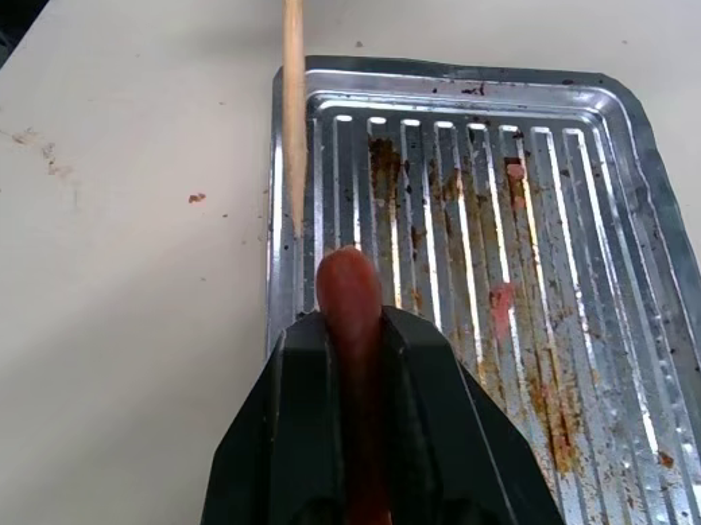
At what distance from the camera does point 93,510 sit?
5.46 inches

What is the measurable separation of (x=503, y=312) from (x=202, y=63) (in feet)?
0.472

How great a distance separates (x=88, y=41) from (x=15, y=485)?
16.0 cm

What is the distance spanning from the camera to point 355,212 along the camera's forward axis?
0.181m

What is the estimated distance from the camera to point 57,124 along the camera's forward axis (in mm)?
186

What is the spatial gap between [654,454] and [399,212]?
108mm

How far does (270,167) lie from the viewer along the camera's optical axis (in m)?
0.188

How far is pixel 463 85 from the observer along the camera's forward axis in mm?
202

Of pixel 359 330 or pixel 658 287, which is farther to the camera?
pixel 658 287

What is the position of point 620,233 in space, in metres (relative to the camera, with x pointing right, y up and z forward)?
(0.095, 0.010, 0.191)

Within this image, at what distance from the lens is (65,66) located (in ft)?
0.644

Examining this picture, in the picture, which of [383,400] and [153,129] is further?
[153,129]

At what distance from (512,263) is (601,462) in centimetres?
6.7

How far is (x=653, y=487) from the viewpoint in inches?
6.16

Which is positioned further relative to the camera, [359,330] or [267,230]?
[267,230]

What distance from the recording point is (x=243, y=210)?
0.594 feet

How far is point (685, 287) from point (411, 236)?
91 millimetres

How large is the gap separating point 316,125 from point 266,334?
8.0 centimetres

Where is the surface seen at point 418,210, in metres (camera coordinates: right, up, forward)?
(0.023, 0.018, 0.185)

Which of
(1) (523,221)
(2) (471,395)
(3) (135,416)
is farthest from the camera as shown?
(1) (523,221)

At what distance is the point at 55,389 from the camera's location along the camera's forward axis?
0.150 meters

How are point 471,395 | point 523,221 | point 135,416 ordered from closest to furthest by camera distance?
point 471,395
point 135,416
point 523,221

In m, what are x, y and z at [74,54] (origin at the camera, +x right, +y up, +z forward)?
(-0.105, 0.079, 0.199)
